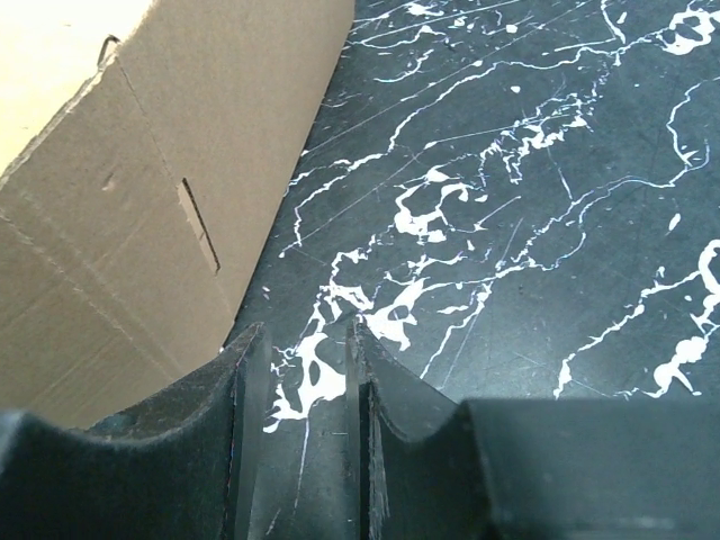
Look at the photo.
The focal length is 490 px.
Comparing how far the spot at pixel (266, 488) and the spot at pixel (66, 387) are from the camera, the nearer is the spot at pixel (66, 387).
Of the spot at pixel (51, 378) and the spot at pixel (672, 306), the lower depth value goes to the spot at pixel (51, 378).
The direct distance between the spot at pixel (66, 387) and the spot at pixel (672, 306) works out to twenty-two centimetres.
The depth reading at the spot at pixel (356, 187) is twenty-four centimetres.
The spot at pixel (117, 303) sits twelve centimetres from the camera.
